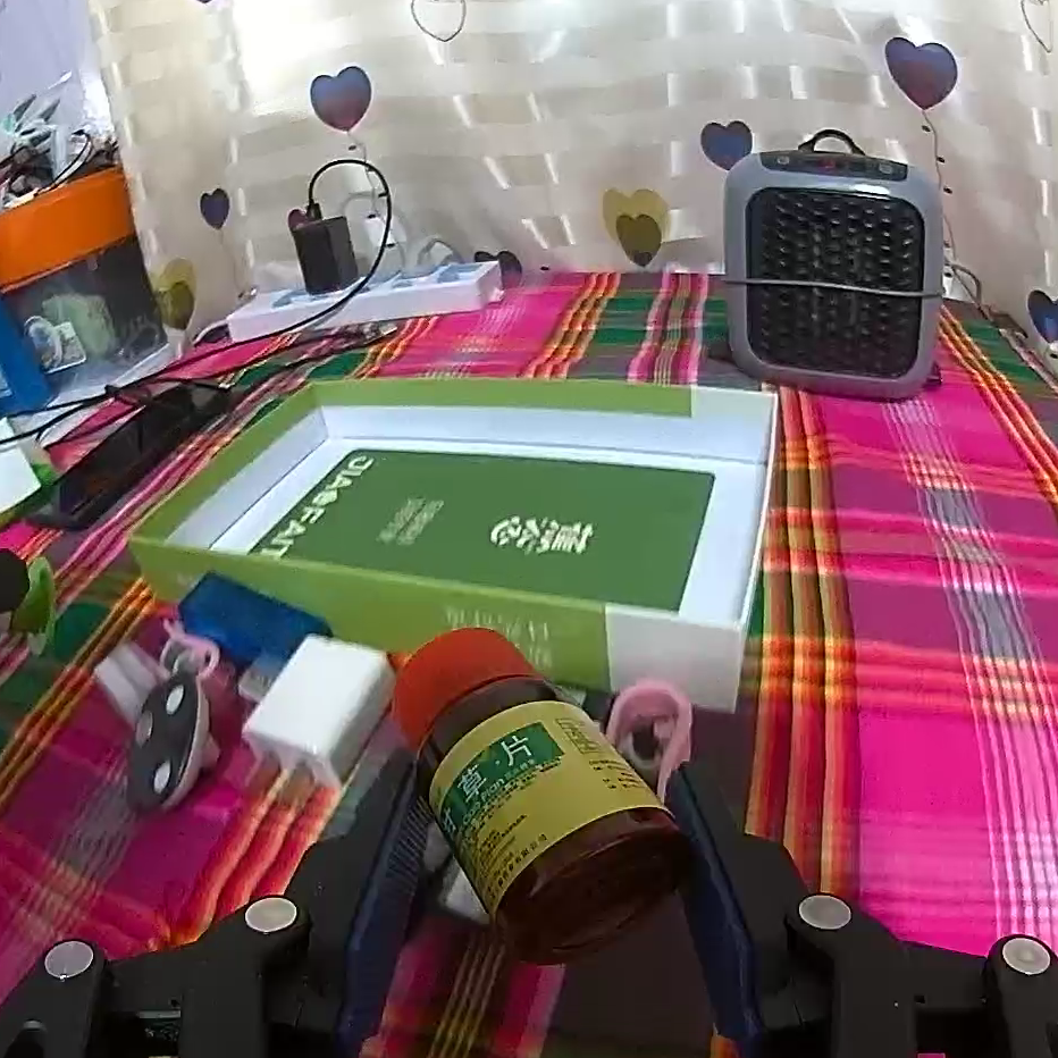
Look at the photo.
(1) First claim: the white power strip is nearer the camera than the brown medicine bottle at 565,844. Second claim: the brown medicine bottle at 565,844 is nearer the camera than the white power strip. Which is false, the second claim or the first claim?
Solution: The first claim
(2) Measuring distance in pixels from the image's bottom edge, which of the white power strip or the brown medicine bottle at 565,844 is farther?
Solution: The white power strip
(3) Which would a lidar pulse from the camera bounce back from later: the white power strip or the brown medicine bottle at 565,844?
Solution: The white power strip
